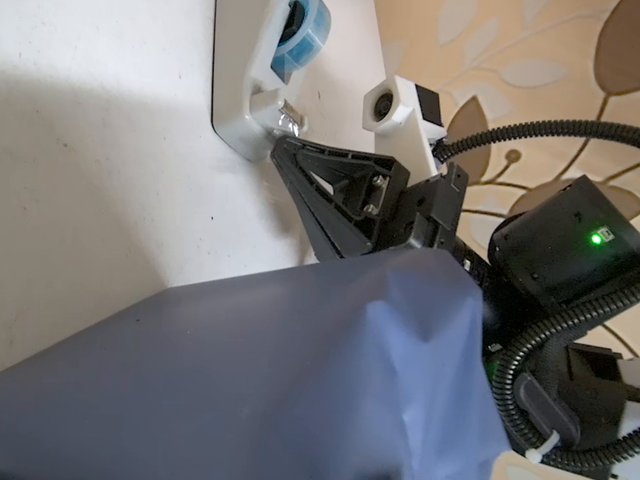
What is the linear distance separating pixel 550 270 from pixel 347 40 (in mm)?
342

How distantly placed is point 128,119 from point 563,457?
316 mm

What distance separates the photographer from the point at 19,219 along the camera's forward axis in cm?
14.3

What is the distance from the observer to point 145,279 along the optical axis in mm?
198

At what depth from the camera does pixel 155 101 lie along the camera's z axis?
0.726 feet

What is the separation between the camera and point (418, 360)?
0.113m

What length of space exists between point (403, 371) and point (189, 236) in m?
0.156

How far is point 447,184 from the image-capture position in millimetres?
280

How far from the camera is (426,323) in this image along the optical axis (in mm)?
122

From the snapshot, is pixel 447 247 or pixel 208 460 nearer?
pixel 208 460

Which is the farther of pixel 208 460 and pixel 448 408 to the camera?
pixel 448 408

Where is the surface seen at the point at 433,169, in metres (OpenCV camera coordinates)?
(0.068, -0.042, 0.313)

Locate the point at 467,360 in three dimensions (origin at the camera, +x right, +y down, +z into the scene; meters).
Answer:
(0.038, 0.031, 0.134)

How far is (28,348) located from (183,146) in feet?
0.442

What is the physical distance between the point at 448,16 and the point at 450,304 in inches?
25.65

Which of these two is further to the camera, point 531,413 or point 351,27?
point 351,27

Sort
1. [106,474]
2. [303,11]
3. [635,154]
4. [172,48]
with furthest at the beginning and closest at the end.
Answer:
[635,154]
[303,11]
[172,48]
[106,474]

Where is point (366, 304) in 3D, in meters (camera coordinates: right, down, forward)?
(0.009, 0.014, 0.109)

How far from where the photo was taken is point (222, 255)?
0.257m

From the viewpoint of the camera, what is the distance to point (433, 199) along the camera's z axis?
27.1cm

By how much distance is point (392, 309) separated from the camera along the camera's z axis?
0.370 ft

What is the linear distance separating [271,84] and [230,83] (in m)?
0.027

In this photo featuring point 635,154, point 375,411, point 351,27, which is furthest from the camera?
point 635,154
